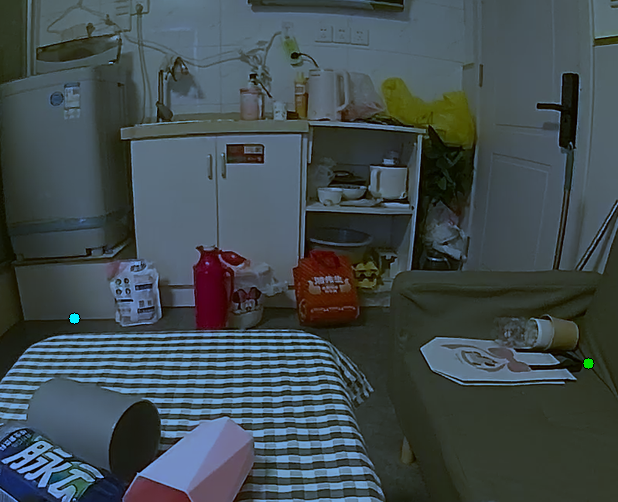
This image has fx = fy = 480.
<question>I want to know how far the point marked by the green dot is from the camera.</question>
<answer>~99.5 cm</answer>
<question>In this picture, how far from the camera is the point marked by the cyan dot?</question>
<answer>~187.5 cm</answer>
